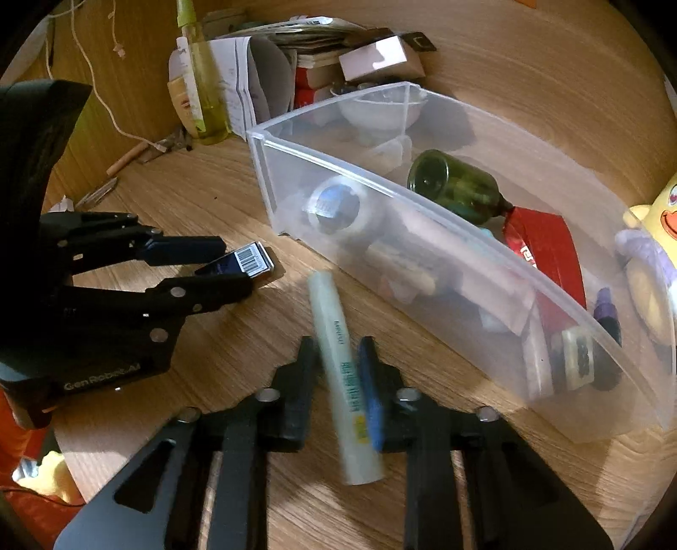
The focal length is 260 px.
[INFO] the spot at pixel [418, 197] depth value: 8.1 cm.
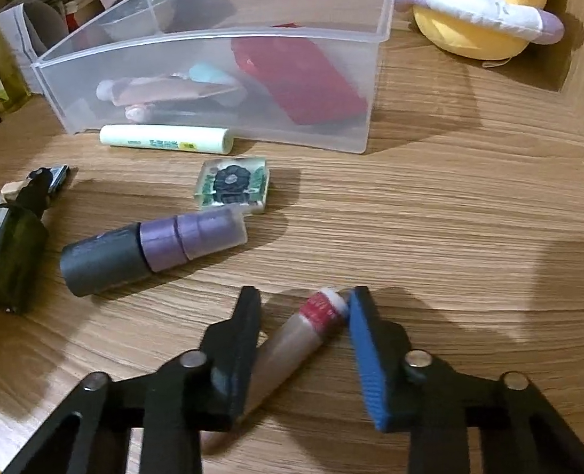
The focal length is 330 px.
[INFO] the spot at pixel [380, 31] depth value: 11.9 cm.
